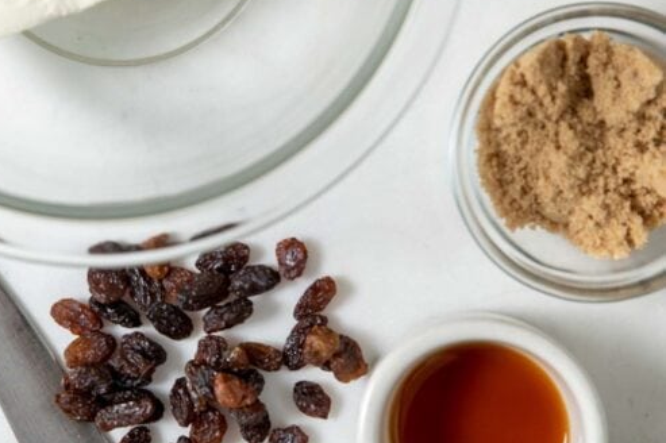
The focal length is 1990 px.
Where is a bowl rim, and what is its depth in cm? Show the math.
Position in the image: (466, 151)
Edges: (539, 289), (542, 11)
Span in the image = sqrt((542 - 539)^2 + (289 - 11)^2) = 278 px
Real span: about 6.7 cm
Distance from the camera = focal length * real span / span in the image = 1990 * 6.7 / 278 = 48.0 cm
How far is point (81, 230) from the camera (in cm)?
46.4
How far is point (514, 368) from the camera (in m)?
0.488
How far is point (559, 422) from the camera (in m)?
0.491
